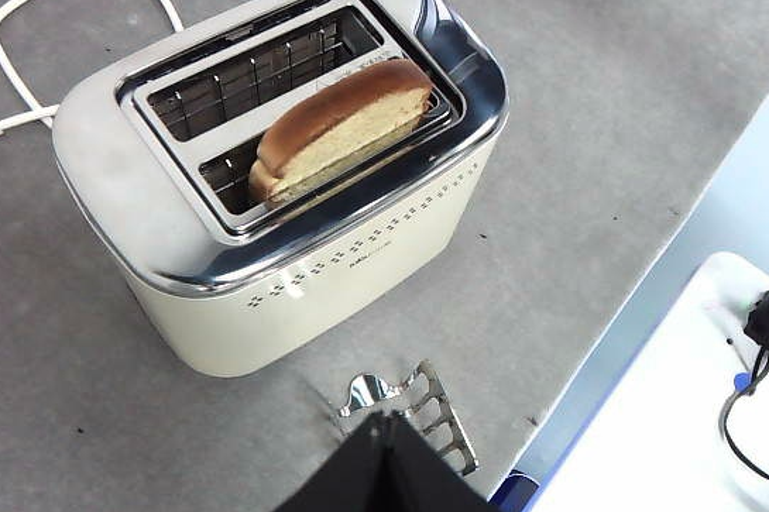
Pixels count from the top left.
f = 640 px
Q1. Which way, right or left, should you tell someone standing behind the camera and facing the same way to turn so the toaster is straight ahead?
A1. Left.

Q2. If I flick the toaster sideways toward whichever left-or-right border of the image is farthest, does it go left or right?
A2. Right.

